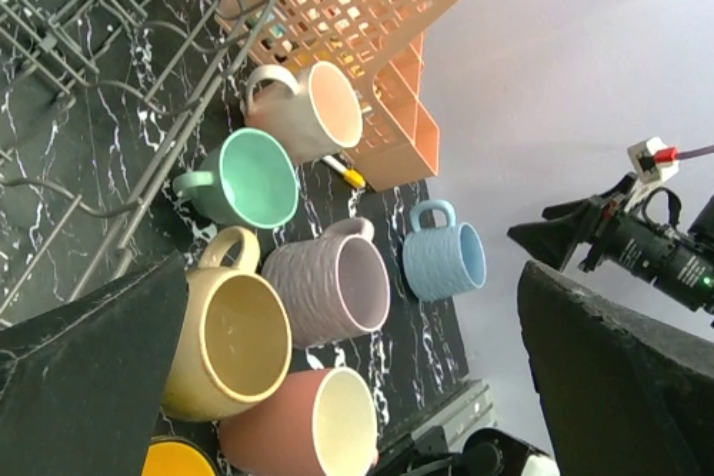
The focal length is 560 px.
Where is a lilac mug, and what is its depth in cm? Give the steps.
Position in the image: (329, 279)
Opposite edges: (313, 240), (354, 336)
Apparent size = √((354 - 313)² + (336 - 240)²) = 104 px
Real size ≈ 9.2 cm
Distance = focal length · real size / apparent size = 560 · 9.2 / 104 = 49.5 cm
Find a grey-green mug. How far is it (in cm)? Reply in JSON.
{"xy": [243, 186], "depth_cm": 50.5}
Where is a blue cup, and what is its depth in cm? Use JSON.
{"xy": [443, 258], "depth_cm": 73.5}
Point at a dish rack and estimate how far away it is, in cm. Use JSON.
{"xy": [74, 15], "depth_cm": 41.3}
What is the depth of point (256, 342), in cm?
40.3
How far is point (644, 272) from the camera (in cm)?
58.0
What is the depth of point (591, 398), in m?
0.10
